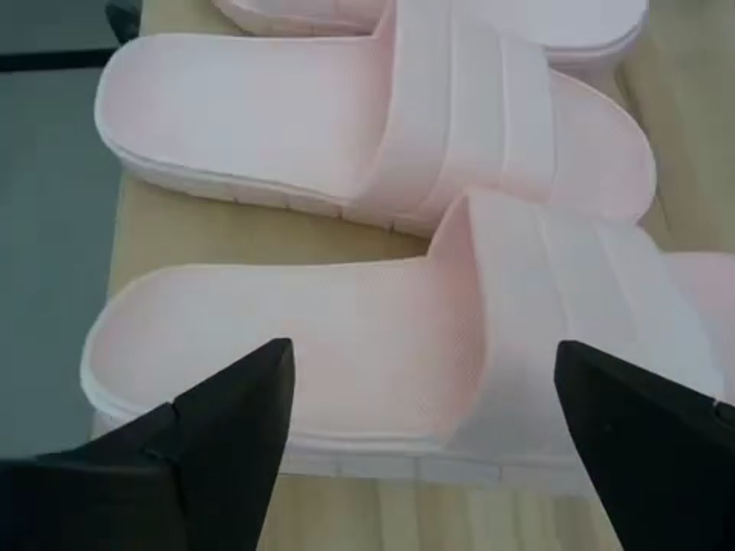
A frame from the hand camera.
Prompt: Relative to my fingertips, how far to the side is the strapped slide @ <334, 127>?
Response: left 3.2 centimeters

Prompt: Along the gripper's forward direction, how far do the fingertips have left to the strapped slide @ <334, 127>?
Response: 13.1 centimeters

Prompt: In this wrist-cam shot, should you move up or down to point straight at the strapped slide @ <334, 127>?
Response: up

